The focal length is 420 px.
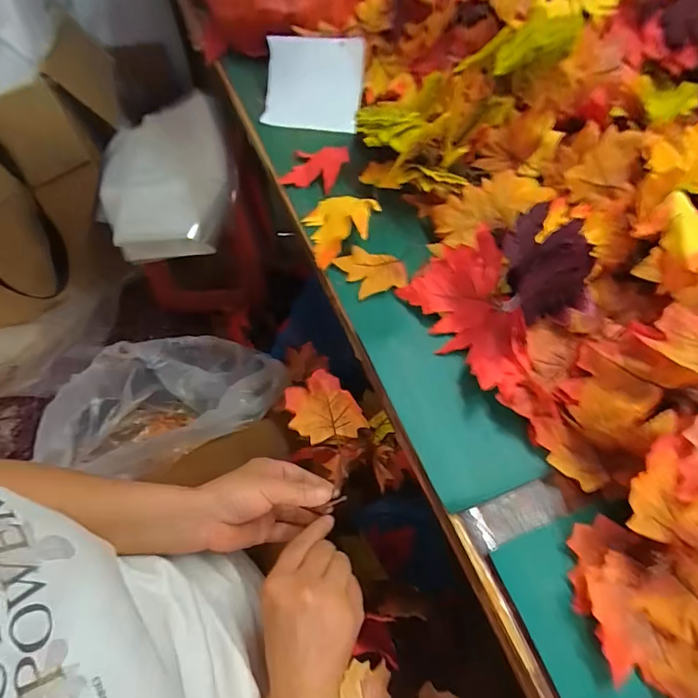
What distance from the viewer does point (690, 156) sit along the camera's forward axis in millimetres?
403

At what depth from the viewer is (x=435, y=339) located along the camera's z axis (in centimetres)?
41.9

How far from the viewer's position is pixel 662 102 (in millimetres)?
563

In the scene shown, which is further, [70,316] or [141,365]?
[70,316]

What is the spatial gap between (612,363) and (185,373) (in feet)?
2.327

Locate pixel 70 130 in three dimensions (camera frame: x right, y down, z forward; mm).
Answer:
(-632, -496, 944)

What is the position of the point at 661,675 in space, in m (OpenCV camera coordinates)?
(0.205, 0.214, 0.273)

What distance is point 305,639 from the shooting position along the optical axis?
30.5 cm

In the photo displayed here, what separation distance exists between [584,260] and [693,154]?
6.74 inches

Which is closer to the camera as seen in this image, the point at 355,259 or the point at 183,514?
the point at 183,514

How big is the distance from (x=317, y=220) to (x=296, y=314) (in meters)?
0.634

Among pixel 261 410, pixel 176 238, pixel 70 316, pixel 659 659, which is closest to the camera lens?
pixel 659 659

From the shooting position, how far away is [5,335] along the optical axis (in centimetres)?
126.5

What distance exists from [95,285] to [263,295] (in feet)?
1.633

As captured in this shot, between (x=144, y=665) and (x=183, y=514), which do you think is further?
(x=183, y=514)

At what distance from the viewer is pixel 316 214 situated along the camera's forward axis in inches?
19.92

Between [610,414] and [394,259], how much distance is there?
0.249m

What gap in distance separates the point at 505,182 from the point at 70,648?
0.534 meters

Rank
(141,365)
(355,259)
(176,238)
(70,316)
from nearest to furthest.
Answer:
(355,259) < (141,365) < (176,238) < (70,316)

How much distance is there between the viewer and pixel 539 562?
1.033 ft

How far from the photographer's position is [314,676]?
0.992 feet

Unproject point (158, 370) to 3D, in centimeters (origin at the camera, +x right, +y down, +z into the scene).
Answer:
(-35.4, 4.0, 77.4)

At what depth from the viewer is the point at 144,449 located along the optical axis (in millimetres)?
586
